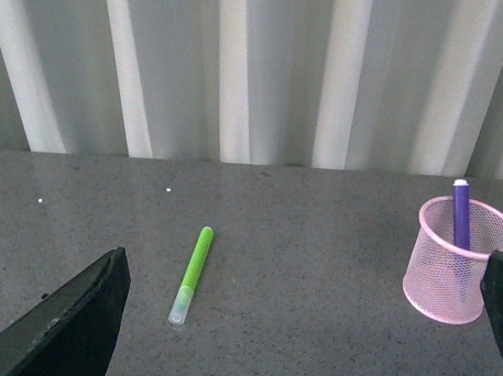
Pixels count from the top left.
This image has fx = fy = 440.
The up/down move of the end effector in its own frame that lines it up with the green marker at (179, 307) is 0.25 meters down.
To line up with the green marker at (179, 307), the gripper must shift left.
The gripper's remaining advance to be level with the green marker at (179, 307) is 0.23 meters.
